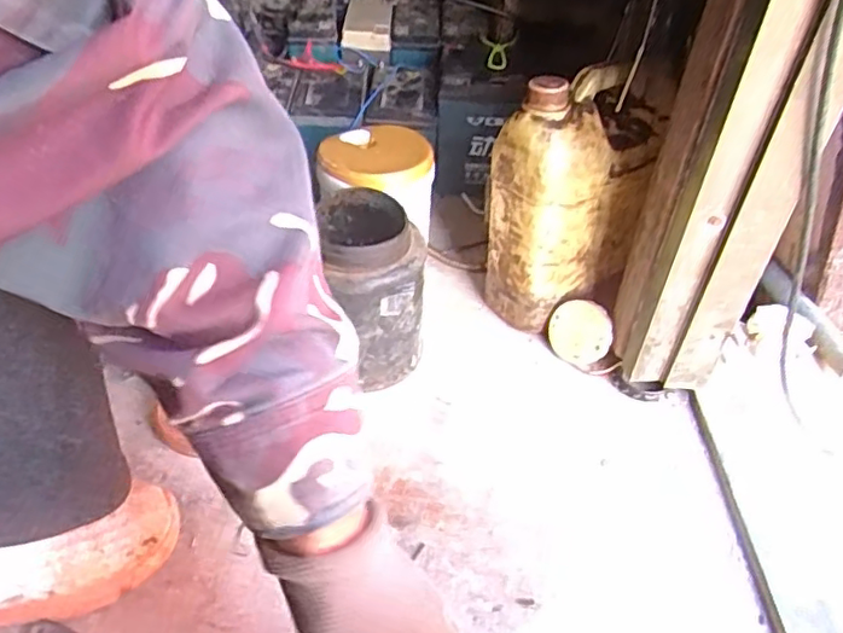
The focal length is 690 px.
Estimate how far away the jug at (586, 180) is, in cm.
75.1
